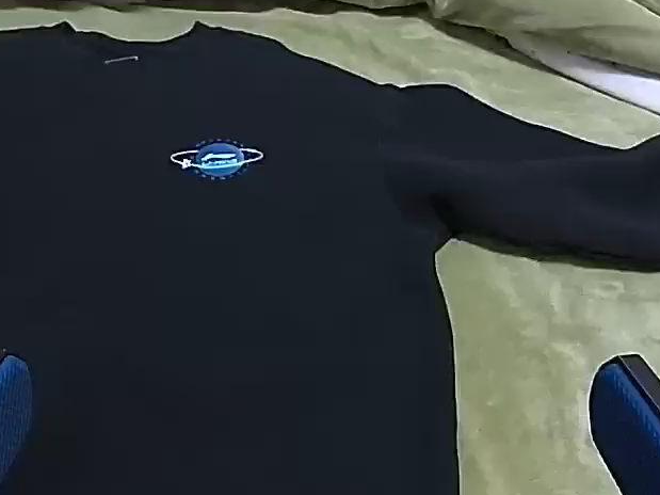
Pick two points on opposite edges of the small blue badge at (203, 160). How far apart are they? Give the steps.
Real size ≈ 7.3 cm
Edge pixels: (170, 160), (261, 160)
Size in pixels = 261 - 170 = 91 px
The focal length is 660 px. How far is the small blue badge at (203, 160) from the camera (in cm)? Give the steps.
Distance = focal length × real size / size in pixels = 660 × 7.3 / 91 = 52.9 cm
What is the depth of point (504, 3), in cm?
72.7
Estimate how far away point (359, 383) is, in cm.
36.1
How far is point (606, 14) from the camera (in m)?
0.689
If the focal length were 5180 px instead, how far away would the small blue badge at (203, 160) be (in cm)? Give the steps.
Distance = focal length × real size / size in pixels = 5180 × 7.3 / 91 = 415.5 cm
